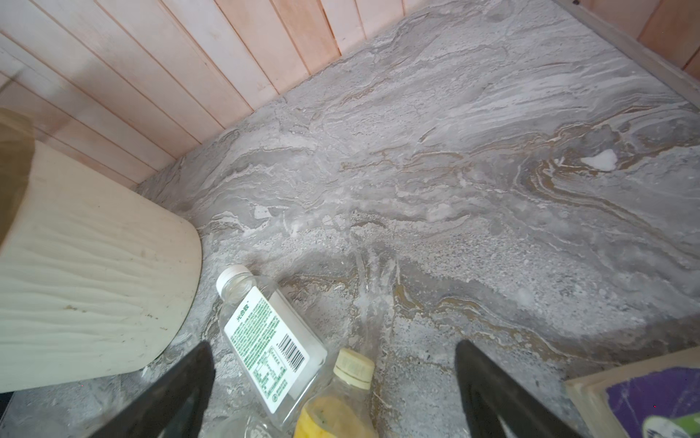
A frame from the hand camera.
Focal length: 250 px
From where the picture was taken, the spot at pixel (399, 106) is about 31.7 cm away.
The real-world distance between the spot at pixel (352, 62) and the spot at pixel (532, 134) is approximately 27.5 cm.
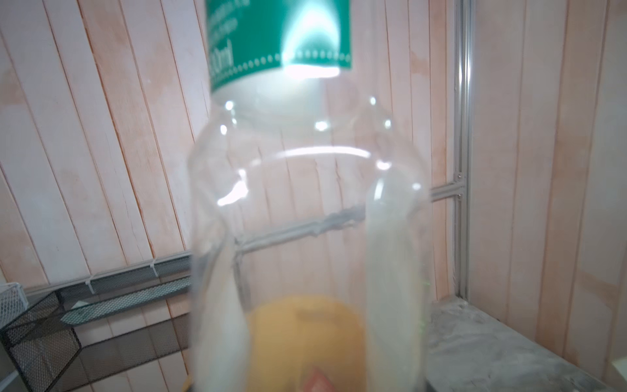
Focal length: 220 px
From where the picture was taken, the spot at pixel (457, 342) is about 61.3 cm away.
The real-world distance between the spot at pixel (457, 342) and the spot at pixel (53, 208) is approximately 100.4 cm.
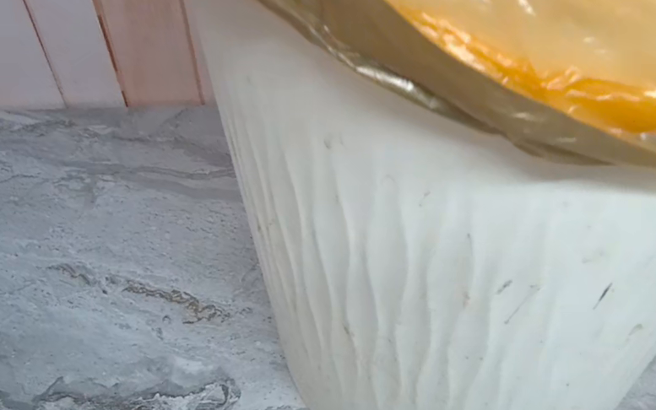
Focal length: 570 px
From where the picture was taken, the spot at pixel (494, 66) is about 11.9 cm away.
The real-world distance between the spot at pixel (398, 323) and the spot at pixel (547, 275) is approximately 5.8 cm.
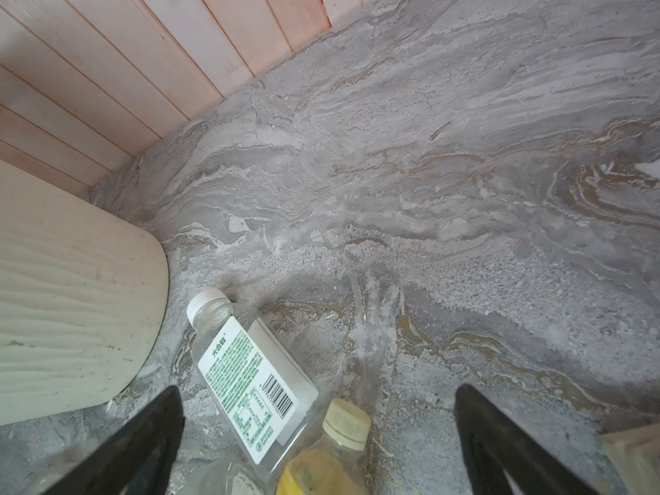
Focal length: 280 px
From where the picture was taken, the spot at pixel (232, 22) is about 37.4 cm away.
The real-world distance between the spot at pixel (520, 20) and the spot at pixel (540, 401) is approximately 30.7 cm.
